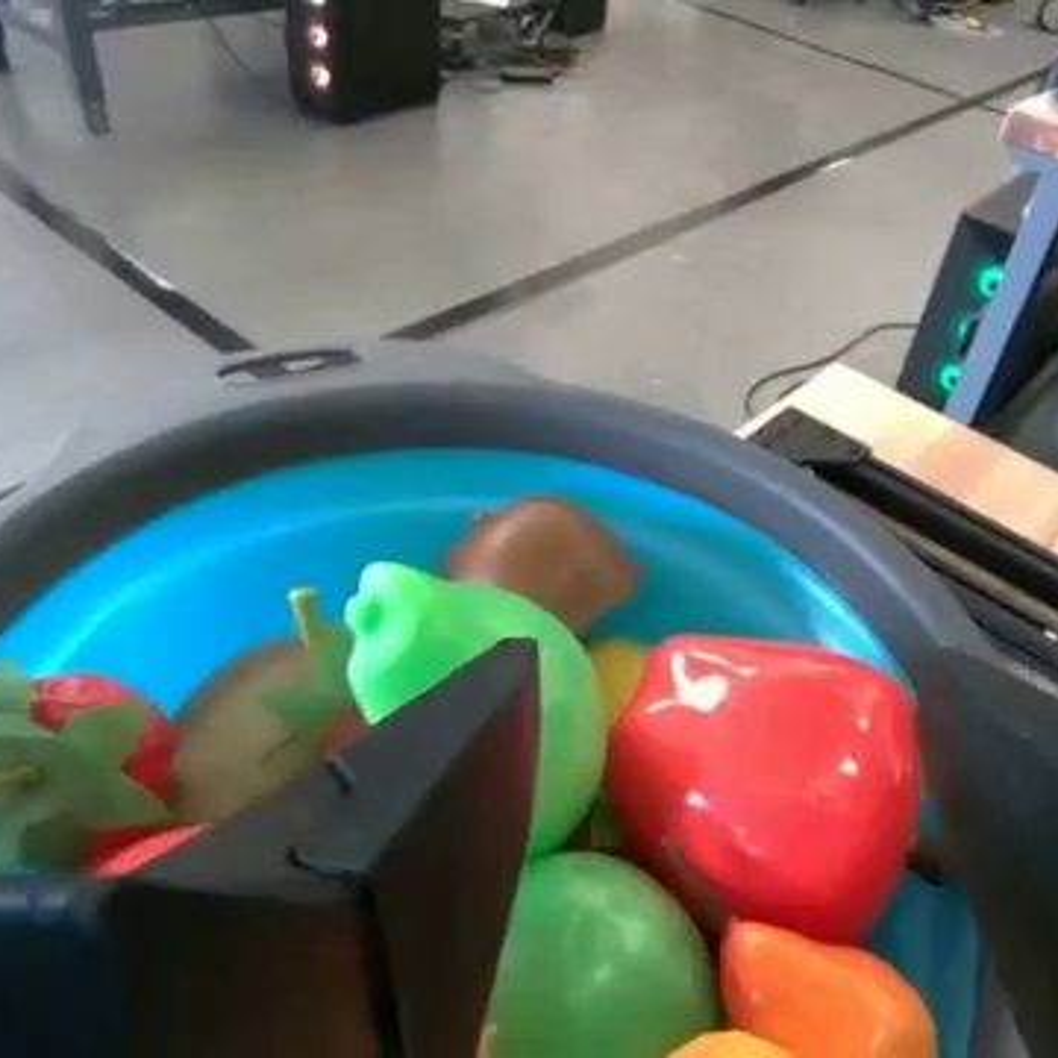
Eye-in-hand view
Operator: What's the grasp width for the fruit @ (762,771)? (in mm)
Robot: Just about 54 mm.
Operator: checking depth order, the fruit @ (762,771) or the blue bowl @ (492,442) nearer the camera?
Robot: the fruit
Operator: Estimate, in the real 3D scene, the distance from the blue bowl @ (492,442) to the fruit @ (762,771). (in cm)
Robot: They're about 10.9 cm apart.
